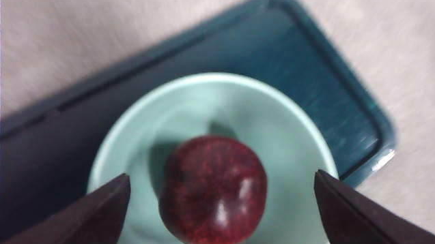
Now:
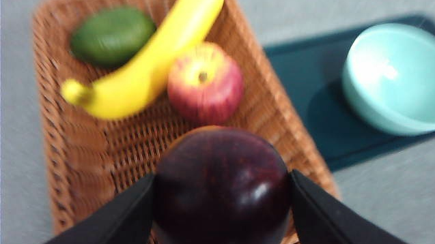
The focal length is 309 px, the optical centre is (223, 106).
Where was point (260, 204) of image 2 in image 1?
moved
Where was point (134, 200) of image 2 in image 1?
on the gripper
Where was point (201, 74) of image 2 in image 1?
out of view
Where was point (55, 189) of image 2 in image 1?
out of view
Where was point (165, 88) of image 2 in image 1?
out of view
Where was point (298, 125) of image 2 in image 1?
out of view
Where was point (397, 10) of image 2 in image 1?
out of view
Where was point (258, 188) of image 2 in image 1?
moved
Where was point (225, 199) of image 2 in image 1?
moved
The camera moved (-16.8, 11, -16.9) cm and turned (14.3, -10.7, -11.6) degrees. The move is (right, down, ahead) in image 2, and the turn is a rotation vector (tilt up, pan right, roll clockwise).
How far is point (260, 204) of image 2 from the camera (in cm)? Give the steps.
In image 1: it moved, so can't triangulate
Depth by eye ≈ 10.0 cm
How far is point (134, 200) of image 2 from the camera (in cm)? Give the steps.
In image 1: it moves with the camera, so can't triangulate
Depth by eye ≈ 9.8 cm
